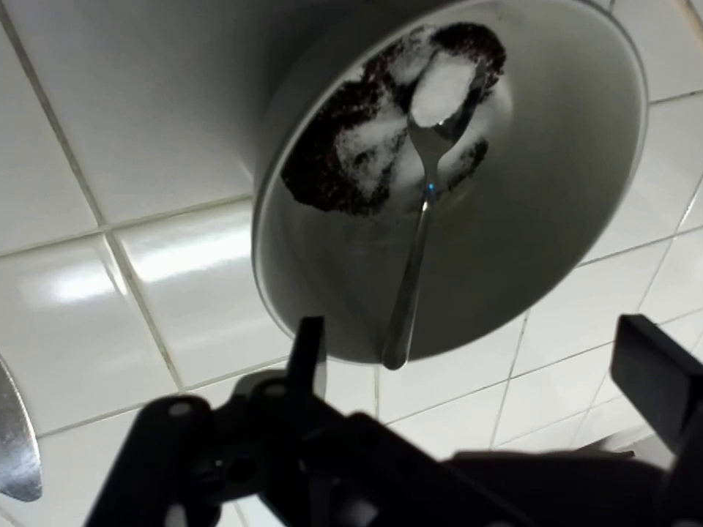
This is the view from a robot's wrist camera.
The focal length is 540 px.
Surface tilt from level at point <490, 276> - 73 deg
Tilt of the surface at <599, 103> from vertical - 17 deg
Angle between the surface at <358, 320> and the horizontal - 75 deg
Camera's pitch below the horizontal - 44 deg
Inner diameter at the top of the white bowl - 13.9 cm
